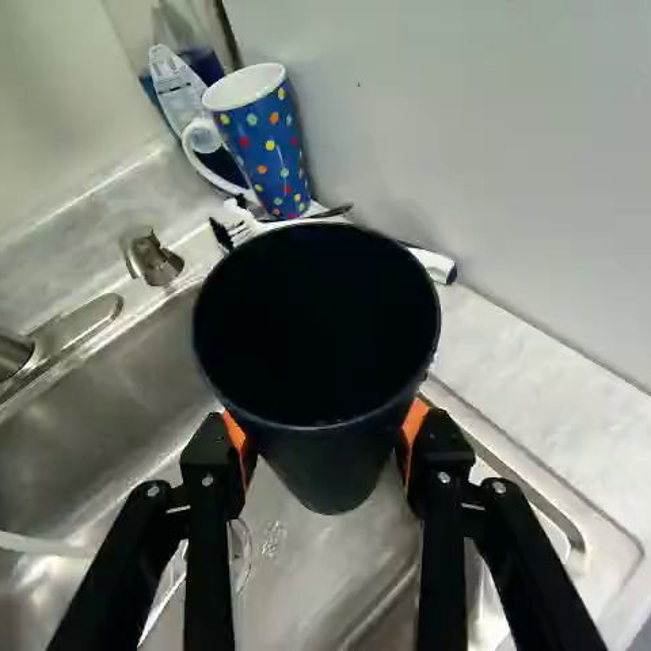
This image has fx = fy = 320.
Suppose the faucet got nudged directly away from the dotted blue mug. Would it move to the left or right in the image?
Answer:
left
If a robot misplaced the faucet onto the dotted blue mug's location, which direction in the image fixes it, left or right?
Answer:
left
